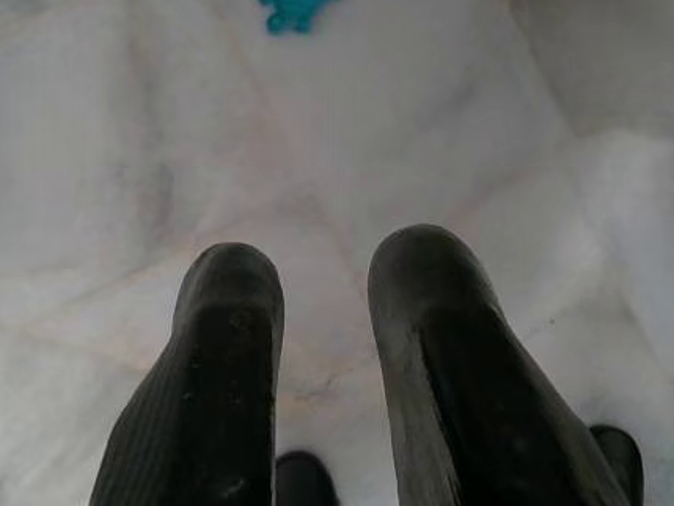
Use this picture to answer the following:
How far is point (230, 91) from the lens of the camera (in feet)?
2.214

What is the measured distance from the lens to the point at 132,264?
0.651 m

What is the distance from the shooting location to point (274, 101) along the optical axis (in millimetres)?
678

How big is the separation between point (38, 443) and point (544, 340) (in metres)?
0.533

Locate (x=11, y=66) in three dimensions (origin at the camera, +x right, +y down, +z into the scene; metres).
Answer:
(-0.354, -0.203, 0.659)

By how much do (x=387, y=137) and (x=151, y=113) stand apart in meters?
0.254

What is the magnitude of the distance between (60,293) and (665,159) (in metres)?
0.664

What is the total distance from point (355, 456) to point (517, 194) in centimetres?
32.3

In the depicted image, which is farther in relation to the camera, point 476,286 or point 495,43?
point 495,43

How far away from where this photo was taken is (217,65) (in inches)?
26.63

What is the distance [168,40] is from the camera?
0.675 metres

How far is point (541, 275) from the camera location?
690 millimetres

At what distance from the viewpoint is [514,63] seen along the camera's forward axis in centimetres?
71.5

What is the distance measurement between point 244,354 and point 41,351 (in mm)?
646

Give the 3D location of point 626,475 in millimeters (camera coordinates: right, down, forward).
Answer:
(289, 223, 667)

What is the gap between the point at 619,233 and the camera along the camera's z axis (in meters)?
0.704

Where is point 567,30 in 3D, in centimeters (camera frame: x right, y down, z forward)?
(25.8, -25.1, 73.2)

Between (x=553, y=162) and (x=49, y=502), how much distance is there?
635mm

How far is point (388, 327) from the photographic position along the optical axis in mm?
89

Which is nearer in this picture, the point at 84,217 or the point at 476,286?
the point at 476,286
